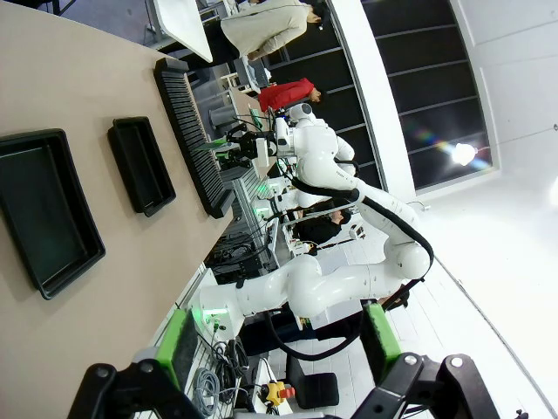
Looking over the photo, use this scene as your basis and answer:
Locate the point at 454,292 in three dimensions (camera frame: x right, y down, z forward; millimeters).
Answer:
(1871, 841, 2938)

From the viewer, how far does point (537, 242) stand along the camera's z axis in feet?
9.254

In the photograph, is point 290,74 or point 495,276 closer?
point 495,276

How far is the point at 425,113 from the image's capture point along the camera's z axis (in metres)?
4.681

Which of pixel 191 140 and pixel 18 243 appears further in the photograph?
pixel 191 140

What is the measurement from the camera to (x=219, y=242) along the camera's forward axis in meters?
2.381

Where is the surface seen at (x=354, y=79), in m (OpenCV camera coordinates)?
(1.217, -2.177, 4.712)

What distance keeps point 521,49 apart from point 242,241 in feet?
14.830

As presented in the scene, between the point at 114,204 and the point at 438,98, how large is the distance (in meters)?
5.397

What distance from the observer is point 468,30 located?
3964mm

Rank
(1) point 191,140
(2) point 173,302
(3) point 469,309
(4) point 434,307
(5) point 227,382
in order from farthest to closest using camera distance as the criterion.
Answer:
(4) point 434,307 > (3) point 469,309 > (5) point 227,382 > (1) point 191,140 > (2) point 173,302

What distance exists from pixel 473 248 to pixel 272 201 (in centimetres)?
266.6

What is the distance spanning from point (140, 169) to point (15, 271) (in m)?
0.369

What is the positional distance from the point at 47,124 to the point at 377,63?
5.097 m

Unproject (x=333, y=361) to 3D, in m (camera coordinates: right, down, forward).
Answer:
(0.556, 1.520, 2.973)

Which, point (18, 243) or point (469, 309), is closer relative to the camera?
point (18, 243)

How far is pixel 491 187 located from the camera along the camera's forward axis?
431.3 centimetres

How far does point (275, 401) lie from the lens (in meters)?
1.099

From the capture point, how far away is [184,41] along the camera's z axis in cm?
108.7

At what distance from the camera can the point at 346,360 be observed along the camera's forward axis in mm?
2906

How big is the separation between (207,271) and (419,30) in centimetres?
522.2

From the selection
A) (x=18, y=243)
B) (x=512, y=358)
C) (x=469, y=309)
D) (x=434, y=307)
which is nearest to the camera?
(x=18, y=243)

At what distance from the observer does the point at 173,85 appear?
820 millimetres
